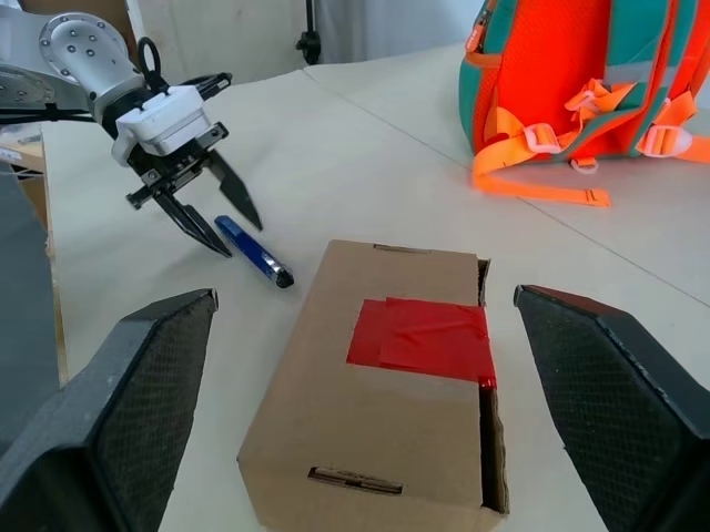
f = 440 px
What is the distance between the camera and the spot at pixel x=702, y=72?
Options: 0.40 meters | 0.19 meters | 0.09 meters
0.40 meters
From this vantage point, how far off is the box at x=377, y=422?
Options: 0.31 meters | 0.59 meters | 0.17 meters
0.17 meters
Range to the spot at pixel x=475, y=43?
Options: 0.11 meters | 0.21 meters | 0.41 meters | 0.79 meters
0.41 meters
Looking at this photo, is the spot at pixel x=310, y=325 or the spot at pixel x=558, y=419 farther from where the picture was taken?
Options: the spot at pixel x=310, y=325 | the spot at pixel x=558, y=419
the spot at pixel x=310, y=325
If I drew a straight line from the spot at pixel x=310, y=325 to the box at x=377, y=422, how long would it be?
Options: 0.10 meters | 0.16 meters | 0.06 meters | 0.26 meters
0.06 meters
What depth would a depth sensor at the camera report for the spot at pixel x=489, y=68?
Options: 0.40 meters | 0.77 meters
0.40 meters
